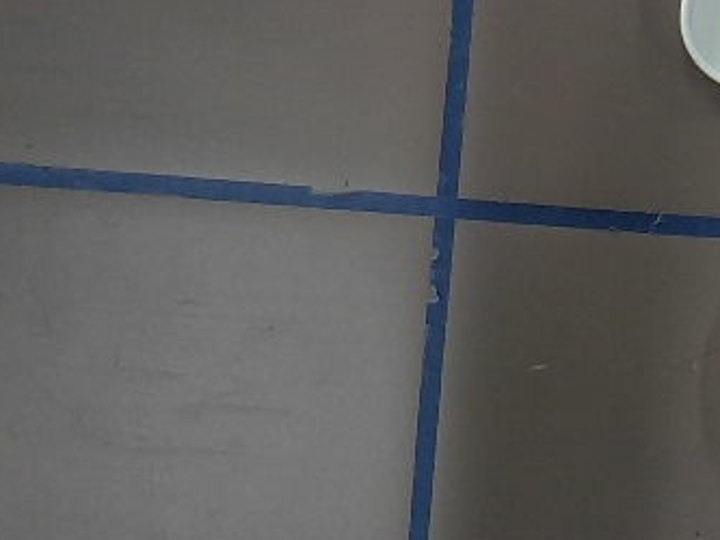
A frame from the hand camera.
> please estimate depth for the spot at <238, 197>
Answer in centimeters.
47.6 centimetres
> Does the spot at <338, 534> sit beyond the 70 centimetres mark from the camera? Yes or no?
no
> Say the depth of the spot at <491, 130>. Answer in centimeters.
46.3 centimetres
